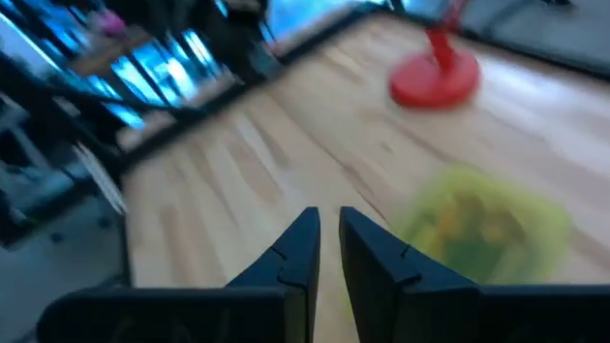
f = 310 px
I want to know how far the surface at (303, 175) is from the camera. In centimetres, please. Around 52.0cm.
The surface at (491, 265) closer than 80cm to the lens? Yes.
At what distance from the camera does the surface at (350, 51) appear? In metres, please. Close to 0.719m.
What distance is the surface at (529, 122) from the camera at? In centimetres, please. Roughly 44.0cm.
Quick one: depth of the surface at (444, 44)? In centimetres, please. Depth: 50.3cm.
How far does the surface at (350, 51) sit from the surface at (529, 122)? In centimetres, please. 40.6cm
